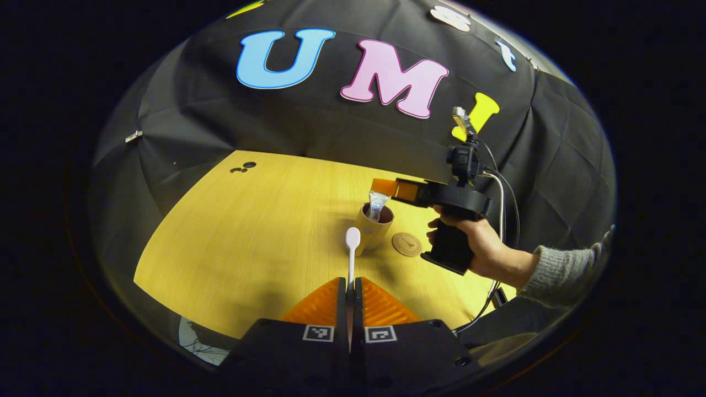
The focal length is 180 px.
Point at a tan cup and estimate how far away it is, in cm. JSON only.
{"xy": [373, 229], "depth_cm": 34.6}
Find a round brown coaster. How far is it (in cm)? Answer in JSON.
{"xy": [405, 243], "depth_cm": 44.5}
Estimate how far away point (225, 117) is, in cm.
48.0
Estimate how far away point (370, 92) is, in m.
0.49
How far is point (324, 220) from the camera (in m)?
0.45
